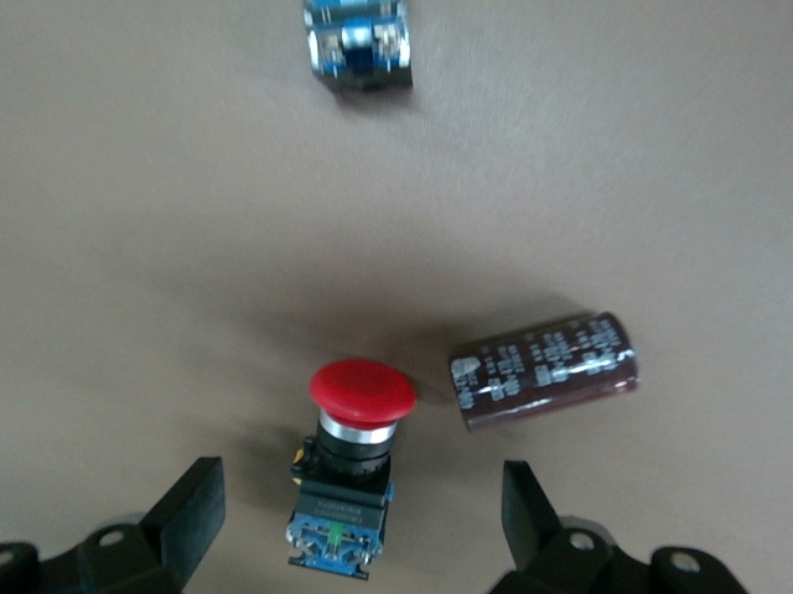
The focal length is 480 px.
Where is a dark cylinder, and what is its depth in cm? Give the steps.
Pixel: (535, 370)
Edge pixels: (456, 390), (631, 346)
Span in pixels = √((631 − 456)² + (390 − 346)²) = 180 px
Physical span ≈ 6.0 cm
Depth = focal length × physical span ÷ span in pixels = 480 × 6.0 ÷ 180 = 16.0 cm
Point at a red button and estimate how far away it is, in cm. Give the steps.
Pixel: (362, 392)
Edge pixels: (311, 394), (414, 394)
Span in pixels = 414 − 311 = 103 px
Physical span ≈ 3.6 cm
Depth = focal length × physical span ÷ span in pixels = 480 × 3.6 ÷ 103 = 16.8 cm
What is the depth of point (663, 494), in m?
0.197
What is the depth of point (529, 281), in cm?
18.1
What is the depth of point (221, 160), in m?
0.178
